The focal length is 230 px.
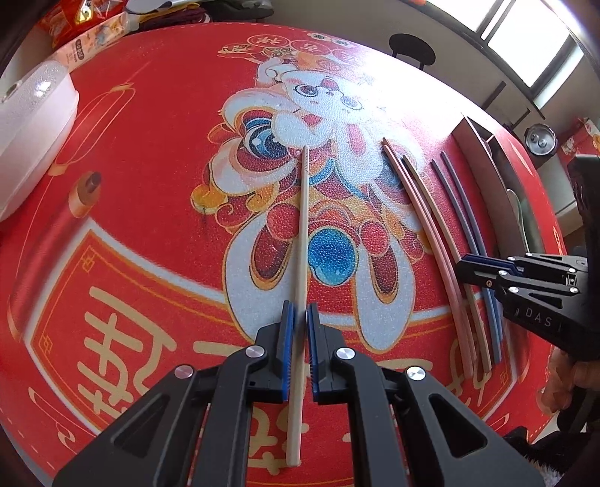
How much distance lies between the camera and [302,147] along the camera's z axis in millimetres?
180

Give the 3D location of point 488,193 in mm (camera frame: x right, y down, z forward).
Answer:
(237, -70, 209)

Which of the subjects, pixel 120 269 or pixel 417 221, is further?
pixel 417 221

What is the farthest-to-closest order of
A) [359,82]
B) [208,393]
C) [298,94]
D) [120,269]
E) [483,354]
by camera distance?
[359,82]
[298,94]
[483,354]
[120,269]
[208,393]

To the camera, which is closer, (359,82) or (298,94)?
(298,94)

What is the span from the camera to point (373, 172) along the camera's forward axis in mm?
186

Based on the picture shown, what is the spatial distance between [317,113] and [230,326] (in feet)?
0.674

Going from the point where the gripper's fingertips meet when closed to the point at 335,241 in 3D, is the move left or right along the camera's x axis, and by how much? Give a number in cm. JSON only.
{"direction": "right", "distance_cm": 2.6}

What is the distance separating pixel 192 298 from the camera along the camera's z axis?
0.402 feet

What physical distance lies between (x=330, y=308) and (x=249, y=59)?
0.323 metres

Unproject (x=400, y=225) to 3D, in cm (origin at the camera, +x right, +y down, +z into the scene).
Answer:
(8.1, -1.9, 17.1)

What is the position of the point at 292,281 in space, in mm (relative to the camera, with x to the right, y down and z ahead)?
(-3, 19, 138)

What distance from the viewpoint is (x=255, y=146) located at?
17.1 centimetres

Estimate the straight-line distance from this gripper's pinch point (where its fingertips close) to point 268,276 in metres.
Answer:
0.026

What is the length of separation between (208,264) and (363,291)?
0.323 ft

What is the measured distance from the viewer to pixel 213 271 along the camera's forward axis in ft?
0.429

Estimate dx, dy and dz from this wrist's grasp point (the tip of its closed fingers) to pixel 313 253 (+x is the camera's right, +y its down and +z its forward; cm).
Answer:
(1.0, -3.2, 1.7)

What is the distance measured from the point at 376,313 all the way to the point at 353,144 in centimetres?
14.9

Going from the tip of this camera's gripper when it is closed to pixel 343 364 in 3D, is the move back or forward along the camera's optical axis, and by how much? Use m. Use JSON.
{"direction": "back", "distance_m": 0.057}

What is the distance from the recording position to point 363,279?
0.148 metres

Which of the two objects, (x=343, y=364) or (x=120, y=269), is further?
(x=120, y=269)

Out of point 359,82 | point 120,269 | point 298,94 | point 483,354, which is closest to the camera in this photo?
point 120,269

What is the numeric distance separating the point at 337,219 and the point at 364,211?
2.5cm

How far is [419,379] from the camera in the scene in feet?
0.199

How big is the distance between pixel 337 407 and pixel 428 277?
0.116 metres

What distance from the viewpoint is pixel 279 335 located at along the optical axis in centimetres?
9.3

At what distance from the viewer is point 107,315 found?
105 millimetres
